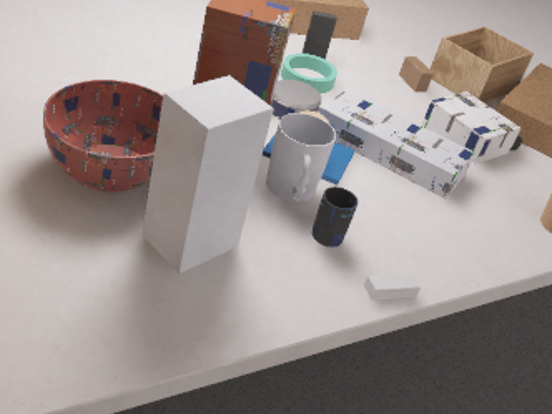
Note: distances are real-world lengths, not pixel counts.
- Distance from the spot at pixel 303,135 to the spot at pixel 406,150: 16 centimetres
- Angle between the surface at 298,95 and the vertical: 89 degrees
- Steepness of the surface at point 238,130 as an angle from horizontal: 89 degrees
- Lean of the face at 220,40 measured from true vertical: 0 degrees
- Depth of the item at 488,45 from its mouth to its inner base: 8 centimetres
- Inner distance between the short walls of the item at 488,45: 13 centimetres
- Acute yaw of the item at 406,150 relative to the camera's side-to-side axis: 32 degrees
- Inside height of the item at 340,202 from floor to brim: 6 centimetres
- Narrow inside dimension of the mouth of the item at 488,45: 10 centimetres
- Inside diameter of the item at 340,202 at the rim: 4 centimetres
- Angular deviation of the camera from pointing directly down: 52 degrees
